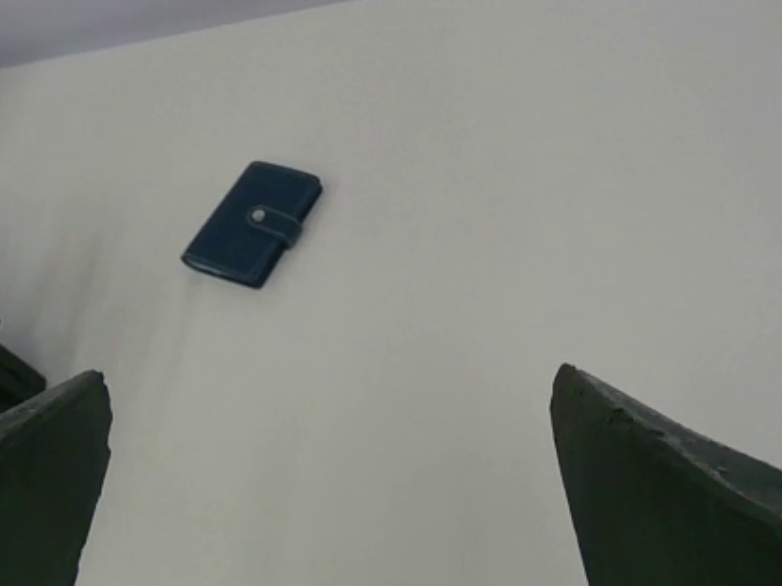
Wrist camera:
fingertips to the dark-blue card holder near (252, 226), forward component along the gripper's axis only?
0.318 metres
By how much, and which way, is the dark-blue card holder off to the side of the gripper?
Left: 0.071 metres
